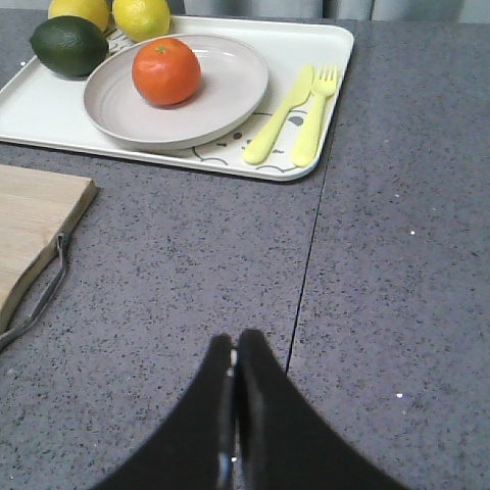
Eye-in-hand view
Is the horizontal gap from the tray at column 38, row 109 to the left edge bigger than half the image width? Answer in JSON. -> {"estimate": "no"}
As a shutter curtain closes across the frame starting from the left, which is hidden last, the yellow fork at column 303, row 153 or the orange at column 165, row 65? Answer in JSON. -> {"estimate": "the yellow fork"}
Dragging the tray at column 38, row 109 to the left in the image: toward the centre or away from the centre? Answer in JSON. -> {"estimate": "away from the centre"}
